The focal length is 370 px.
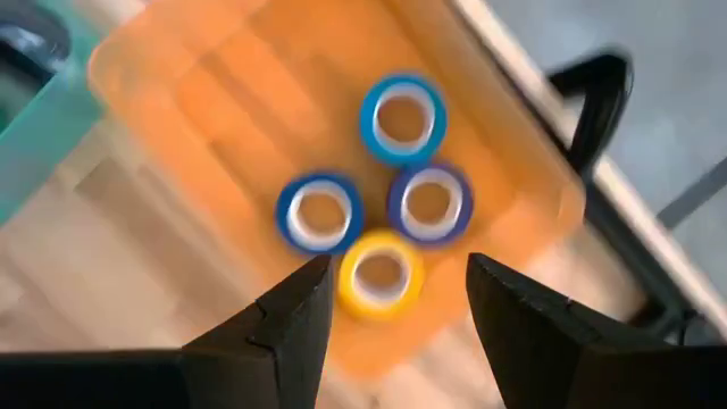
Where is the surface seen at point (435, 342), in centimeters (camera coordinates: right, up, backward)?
(5.6, -11.3, -30.4)

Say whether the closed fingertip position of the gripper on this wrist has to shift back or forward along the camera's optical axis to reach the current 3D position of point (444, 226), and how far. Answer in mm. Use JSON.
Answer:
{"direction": "forward", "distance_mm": 156}

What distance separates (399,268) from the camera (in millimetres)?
281

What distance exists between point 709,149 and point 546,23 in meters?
0.682

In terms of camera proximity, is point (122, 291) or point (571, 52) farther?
point (571, 52)

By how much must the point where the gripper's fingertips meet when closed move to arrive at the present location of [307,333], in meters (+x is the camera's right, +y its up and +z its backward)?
(-0.023, -0.008, 0.033)

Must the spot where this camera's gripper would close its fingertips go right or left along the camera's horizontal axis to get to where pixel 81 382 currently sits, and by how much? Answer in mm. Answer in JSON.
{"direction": "left", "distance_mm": 39}

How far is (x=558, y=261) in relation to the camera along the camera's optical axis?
296 millimetres

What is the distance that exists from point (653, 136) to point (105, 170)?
1450 mm

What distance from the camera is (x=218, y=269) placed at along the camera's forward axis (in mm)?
289

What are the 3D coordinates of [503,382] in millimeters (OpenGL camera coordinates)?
(31, -41, -84)

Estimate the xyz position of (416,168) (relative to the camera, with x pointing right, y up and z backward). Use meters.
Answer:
(0.034, 0.026, -0.259)

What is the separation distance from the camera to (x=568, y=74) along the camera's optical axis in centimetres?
28.1

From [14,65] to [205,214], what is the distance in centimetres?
15.3

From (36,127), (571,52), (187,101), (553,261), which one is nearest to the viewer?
(36,127)

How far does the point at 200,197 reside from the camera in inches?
11.05

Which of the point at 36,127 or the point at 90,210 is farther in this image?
the point at 90,210

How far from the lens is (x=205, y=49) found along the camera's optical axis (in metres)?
0.265

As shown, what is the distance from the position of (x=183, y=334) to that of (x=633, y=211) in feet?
1.210

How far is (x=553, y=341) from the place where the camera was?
0.065m

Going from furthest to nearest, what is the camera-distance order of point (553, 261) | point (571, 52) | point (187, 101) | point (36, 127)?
point (571, 52) > point (553, 261) > point (187, 101) > point (36, 127)

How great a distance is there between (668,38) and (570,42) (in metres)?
0.312

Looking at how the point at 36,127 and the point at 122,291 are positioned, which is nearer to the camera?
the point at 36,127

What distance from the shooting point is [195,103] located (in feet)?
0.887

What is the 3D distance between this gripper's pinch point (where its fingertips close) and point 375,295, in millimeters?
172

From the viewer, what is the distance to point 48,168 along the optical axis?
271 millimetres

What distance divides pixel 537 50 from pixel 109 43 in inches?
47.28
